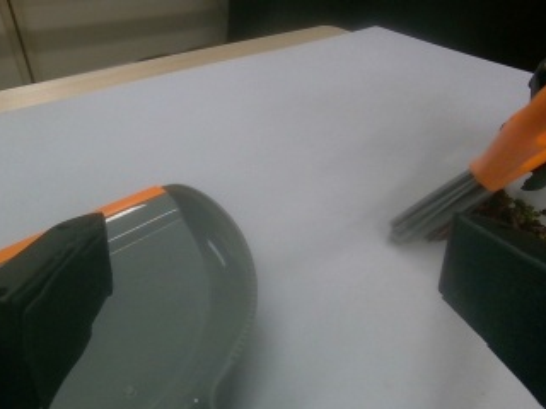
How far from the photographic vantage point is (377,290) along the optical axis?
21.6 cm

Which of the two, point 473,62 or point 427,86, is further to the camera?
point 473,62

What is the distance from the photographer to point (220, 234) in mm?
210

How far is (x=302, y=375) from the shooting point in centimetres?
17.2

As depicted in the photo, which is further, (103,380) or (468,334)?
(468,334)

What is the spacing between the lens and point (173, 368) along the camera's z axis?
0.16 metres

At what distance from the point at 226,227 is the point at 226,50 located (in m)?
0.42

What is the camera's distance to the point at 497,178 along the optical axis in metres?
0.20

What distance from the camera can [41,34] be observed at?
1201 millimetres

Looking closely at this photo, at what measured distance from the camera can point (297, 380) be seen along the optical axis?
0.17m

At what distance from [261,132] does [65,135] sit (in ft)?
0.56

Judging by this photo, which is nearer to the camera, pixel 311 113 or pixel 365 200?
pixel 365 200

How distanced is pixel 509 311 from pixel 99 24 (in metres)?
1.58

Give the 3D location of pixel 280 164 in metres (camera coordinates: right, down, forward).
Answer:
(0.005, -0.032, 0.303)

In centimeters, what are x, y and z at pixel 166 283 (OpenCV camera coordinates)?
(-5.8, 4.3, 19.7)

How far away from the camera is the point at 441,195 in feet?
0.77

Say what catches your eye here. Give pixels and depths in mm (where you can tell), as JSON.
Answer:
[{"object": "orange brush", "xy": [531, 128]}, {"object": "grey dustpan", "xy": [174, 282], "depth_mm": 199}]

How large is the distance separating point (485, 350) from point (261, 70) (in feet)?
1.20
